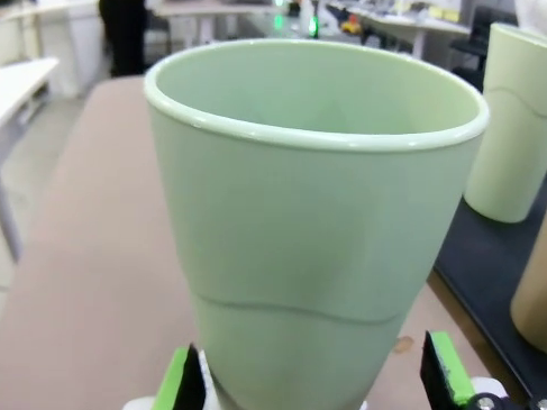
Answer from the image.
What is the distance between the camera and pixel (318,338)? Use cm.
9.5 centimeters.
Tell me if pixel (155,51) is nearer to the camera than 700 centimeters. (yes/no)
Yes.
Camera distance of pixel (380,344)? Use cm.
10.6 centimeters.
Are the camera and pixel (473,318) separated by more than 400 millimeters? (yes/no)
No.
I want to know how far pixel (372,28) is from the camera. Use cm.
202.3 centimeters.
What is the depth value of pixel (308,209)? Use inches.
2.8 inches.
